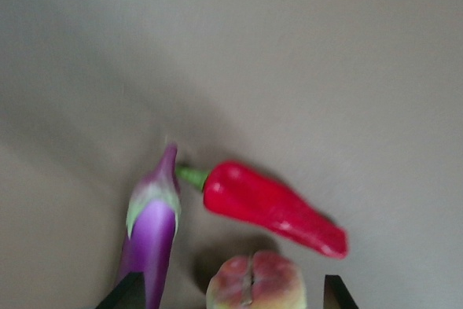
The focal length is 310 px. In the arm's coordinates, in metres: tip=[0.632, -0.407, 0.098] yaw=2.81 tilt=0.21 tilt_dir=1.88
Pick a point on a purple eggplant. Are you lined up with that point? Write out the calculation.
Purple eggplant: pixel (154, 203)
Where the gripper would land: (227, 220)
Offset right in the picture: about -0.051 m
Offset up in the picture: about 0.031 m
Picture right, in the arm's axes = (cos(yaw), sin(yaw)) = (cos(2.81), sin(2.81)) = (-0.946, 0.326)
Picture up, in the arm's axes = (-sin(yaw), cos(yaw)) = (-0.326, -0.946)
Move = offset right * picture right + offset up * picture up = -0.051 * (-0.946, 0.326) + 0.031 * (-0.326, -0.946) = (0.038, -0.046) m
Target = tip + move = (0.632, -0.407) + (0.038, -0.046) = (0.670, -0.453) m
Length of the move = sqrt(0.038^2 + (-0.046)^2) = 0.060 m
Lined up (within 0.02 m)? 0.060 >= 0.02, so no
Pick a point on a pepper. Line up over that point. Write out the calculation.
Pepper: pixel (238, 193)
Where the gripper would land: (227, 220)
Offset right in the picture: about 0.009 m
Offset up in the picture: about 0.034 m
Picture right, in the arm's axes = (cos(yaw), sin(yaw)) = (cos(2.81), sin(2.81)) = (-0.946, 0.326)
Picture up, in the arm's axes = (-sin(yaw), cos(yaw)) = (-0.326, -0.946)
Move = offset right * picture right + offset up * picture up = 0.009 * (-0.946, 0.326) + 0.034 * (-0.326, -0.946) = (-0.020, -0.029) m
Target = tip + move = (0.632, -0.407) + (-0.020, -0.029) = (0.612, -0.436) m
Length of the move = sqrt((-0.020)^2 + (-0.029)^2) = 0.035 m
Lined up before moving (within 0.02 m)? 0.035 >= 0.02, so no
